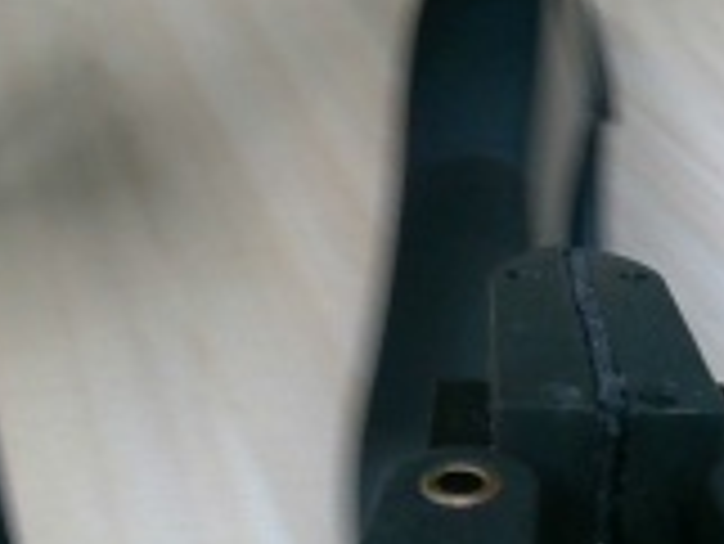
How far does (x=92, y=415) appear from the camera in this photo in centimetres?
30.7

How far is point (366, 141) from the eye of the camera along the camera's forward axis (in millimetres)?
333

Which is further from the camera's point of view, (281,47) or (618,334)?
(281,47)

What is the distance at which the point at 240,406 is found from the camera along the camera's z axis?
0.952ft

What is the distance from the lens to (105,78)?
40.0cm

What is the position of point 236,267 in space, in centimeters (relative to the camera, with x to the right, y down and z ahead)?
(-3.9, -0.1, 32.1)

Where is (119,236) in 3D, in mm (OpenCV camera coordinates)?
(-81, -12, 347)

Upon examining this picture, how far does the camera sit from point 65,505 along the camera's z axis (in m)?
0.292

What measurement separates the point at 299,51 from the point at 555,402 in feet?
1.011

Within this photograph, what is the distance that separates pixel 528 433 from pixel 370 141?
25.9 centimetres

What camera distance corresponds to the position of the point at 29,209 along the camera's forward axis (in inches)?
14.60

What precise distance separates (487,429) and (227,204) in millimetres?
258

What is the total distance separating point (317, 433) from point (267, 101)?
13.8 cm

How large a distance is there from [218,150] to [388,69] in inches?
2.63

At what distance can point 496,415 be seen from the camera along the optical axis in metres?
0.080

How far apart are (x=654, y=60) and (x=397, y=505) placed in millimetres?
270

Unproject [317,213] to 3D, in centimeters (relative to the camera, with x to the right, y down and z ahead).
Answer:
(-1.3, -1.9, 32.2)

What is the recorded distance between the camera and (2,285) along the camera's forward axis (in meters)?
0.353

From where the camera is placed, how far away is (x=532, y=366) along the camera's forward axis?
8.6 cm
